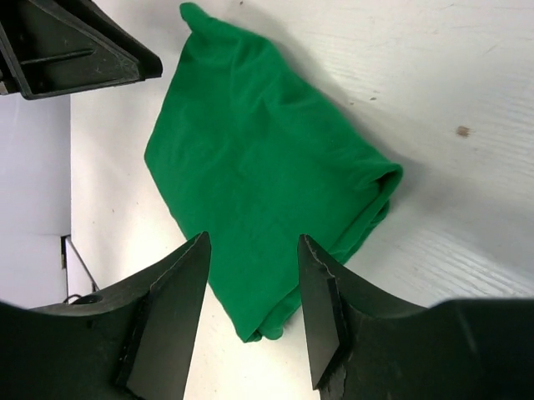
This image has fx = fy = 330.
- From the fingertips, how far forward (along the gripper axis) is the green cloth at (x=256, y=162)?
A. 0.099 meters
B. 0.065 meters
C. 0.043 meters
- A. 0.099 meters
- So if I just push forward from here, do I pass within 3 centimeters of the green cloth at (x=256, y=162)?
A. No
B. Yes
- A. No
